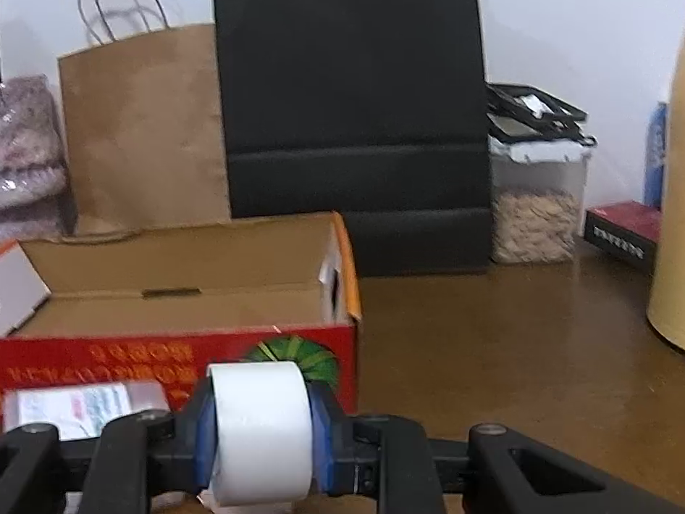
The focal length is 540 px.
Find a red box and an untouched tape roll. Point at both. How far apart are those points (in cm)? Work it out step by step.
Red box: pixel (159, 305), depth ≈ 50.4 cm
Untouched tape roll: pixel (263, 459), depth ≈ 11.6 cm
Difference in the image plane ≈ 9.9 cm
Depth difference = 50.4 − 11.6 = 38.8 cm
Distance = √(difference in the image plane² + depth difference²) = √(9.9² + 38.8²) = 40.0 cm
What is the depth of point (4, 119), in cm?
54.1
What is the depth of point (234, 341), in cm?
28.3
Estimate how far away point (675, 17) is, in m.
0.473
